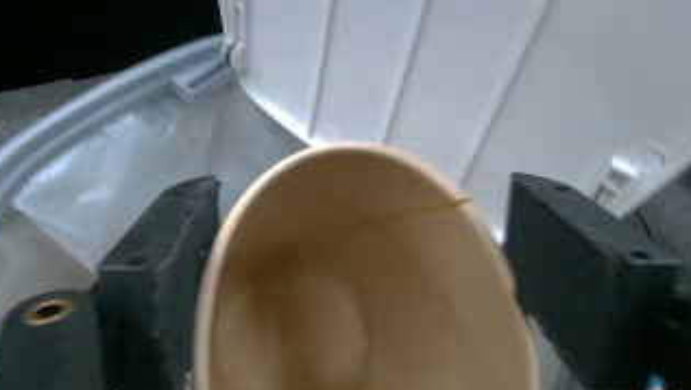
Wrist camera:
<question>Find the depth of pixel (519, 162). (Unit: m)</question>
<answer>0.157 metres.</answer>
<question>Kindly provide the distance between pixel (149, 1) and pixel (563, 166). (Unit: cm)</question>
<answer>142.2 centimetres.</answer>
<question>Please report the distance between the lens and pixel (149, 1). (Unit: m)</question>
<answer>1.302 metres.</answer>
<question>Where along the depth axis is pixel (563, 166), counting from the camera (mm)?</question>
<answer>149 millimetres.</answer>
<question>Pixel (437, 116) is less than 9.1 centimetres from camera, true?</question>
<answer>No.</answer>
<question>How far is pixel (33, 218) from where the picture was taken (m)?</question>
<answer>0.153 metres.</answer>
